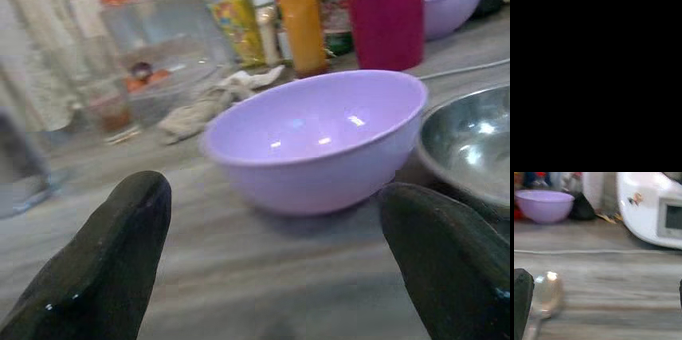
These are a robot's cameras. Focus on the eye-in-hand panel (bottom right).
Between pixel (556, 250) and pixel (655, 193), the one more in the foreground is pixel (556, 250).
Along the camera's viewing axis, pixel (598, 181) is 655 millimeters out.
Pixel (619, 183) sits 496 millimeters from the camera.
Depth-wise, pixel (646, 173) exceeds pixel (632, 280) by 171 millimeters.
